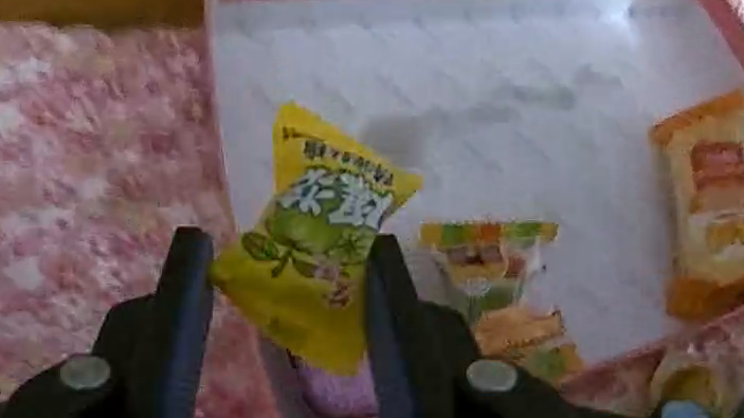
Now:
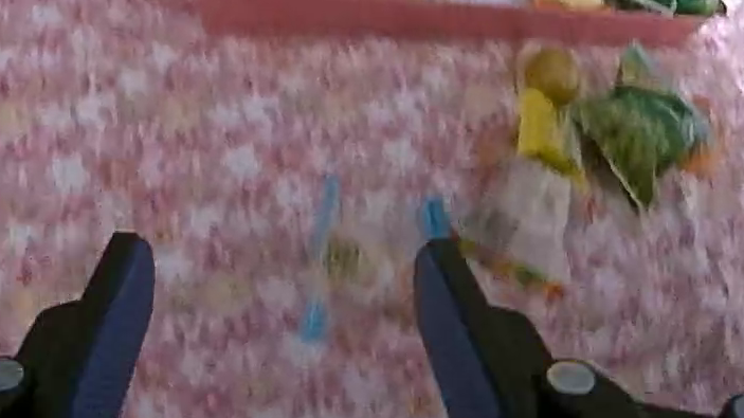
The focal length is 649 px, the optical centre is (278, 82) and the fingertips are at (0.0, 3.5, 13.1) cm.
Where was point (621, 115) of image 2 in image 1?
out of view
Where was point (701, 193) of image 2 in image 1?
out of view
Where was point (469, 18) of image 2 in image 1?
[606, 370]
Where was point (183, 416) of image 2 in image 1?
out of view
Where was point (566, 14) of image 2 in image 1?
[712, 311]
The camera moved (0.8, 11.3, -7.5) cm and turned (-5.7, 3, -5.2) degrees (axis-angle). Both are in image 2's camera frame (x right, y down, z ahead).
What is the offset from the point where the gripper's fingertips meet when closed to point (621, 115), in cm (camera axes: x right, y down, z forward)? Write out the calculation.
Match in image 1: out of view, so can't triangulate
Estimated depth ≈ 24.3 cm
Right of the camera ≈ 14.3 cm
Down from the camera ≈ 1.4 cm
Offset = (right, down, depth) - fingertips = (14.3, 1.4, 24.3) - (0.0, 3.5, 13.1) = (14.3, -2.1, 11.2) cm
Is that point where the fingertips would close? no
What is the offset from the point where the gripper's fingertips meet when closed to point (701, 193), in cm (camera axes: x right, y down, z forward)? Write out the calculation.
Match in image 1: out of view, so can't triangulate
Estimated depth ≈ 25.6 cm
Right of the camera ≈ 20.0 cm
Down from the camera ≈ 5.2 cm
Offset = (right, down, depth) - fingertips = (20.0, 5.2, 25.6) - (0.0, 3.5, 13.1) = (20.0, 1.7, 12.5) cm
Is that point where the fingertips would close? no
